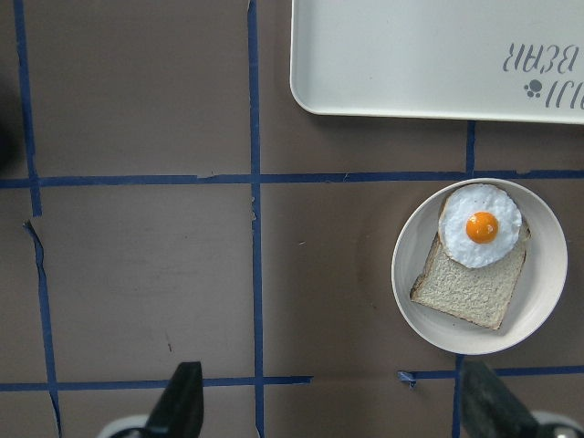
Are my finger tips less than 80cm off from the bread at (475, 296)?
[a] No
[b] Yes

b

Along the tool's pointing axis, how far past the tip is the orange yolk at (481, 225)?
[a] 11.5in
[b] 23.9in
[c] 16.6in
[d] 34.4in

a

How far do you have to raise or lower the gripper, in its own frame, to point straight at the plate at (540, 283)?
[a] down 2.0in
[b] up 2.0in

a

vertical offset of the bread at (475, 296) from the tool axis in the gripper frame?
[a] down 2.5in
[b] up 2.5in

a

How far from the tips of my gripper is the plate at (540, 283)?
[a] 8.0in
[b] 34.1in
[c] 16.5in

c

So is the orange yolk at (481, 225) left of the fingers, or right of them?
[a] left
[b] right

b

